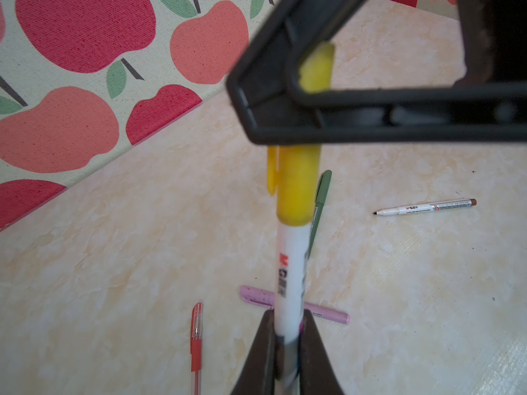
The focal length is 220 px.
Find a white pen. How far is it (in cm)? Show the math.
Pixel: (421, 207)
Opposite edges: (373, 213), (476, 201)
Size in the image = √((476 - 373)² + (213 - 201)²) = 104 px
True size ≈ 13.5 cm
Depth = focal length × true size / size in the image = 220 × 13.5 / 104 = 28.6 cm
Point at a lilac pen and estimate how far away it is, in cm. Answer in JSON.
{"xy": [257, 297], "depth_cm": 27.9}
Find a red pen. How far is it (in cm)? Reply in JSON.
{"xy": [197, 311], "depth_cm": 28.7}
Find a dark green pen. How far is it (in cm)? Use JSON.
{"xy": [325, 178], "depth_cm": 35.0}
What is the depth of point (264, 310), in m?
0.28
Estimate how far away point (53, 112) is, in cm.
39.7
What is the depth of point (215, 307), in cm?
29.1
